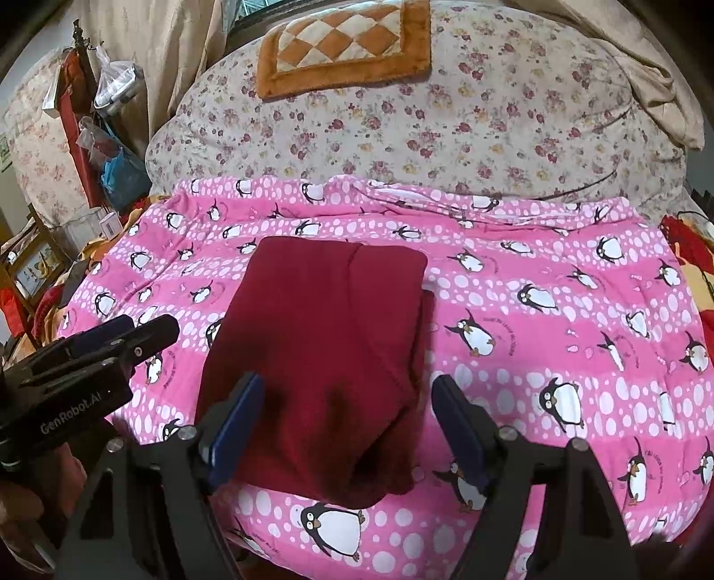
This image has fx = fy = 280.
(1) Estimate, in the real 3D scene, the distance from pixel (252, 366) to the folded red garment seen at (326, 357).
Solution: 6.3 centimeters
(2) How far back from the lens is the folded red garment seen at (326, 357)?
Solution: 20.0 centimeters
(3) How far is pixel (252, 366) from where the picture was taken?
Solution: 20.9 centimeters
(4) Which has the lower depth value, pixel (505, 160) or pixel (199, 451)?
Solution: Pixel (199, 451)
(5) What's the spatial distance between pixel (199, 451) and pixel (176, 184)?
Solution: 81.8 centimeters
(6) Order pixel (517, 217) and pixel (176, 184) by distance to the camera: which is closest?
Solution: Pixel (517, 217)
